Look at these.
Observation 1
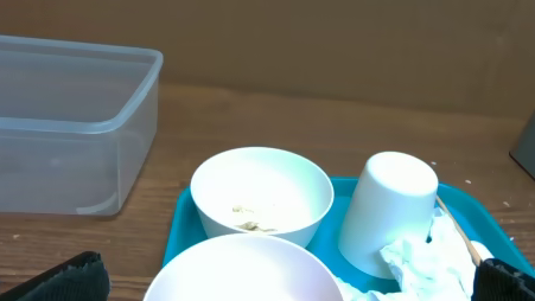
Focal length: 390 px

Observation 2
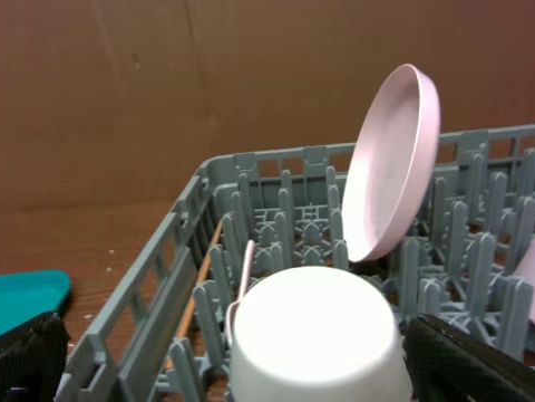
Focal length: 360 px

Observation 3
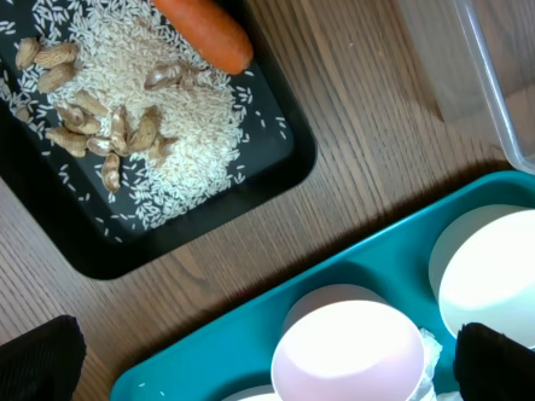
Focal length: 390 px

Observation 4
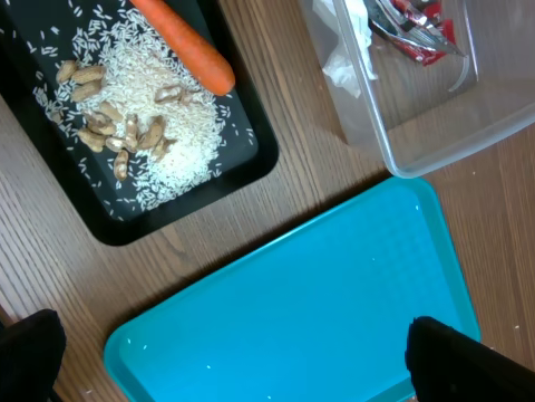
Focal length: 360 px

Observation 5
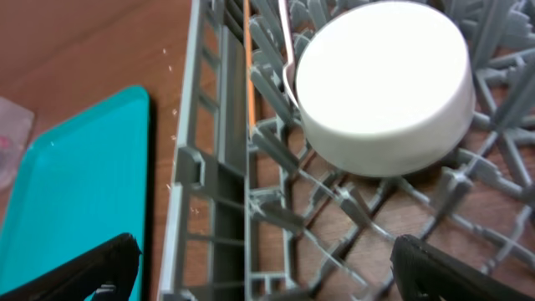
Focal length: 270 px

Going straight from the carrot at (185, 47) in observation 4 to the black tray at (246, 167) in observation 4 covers 12.5 centimetres.
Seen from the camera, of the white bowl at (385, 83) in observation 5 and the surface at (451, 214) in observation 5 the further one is the surface at (451, 214) in observation 5.
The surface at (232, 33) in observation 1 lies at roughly 57.4 centimetres from the camera.
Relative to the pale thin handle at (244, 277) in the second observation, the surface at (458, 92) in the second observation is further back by 20.5 centimetres.
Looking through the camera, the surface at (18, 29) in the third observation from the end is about 25.4 centimetres away.
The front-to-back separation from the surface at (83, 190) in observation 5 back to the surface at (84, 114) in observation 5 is 6.0 centimetres.
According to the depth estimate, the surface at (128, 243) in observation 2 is 52.7 centimetres from the camera.
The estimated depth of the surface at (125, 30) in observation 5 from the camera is 53.8 centimetres.
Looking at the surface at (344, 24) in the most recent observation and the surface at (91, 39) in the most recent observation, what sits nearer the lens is the surface at (344, 24) in the most recent observation.
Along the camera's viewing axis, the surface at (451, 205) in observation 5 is 15.7 centimetres out.
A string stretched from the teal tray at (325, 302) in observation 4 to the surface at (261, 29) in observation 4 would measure 30.6 centimetres.
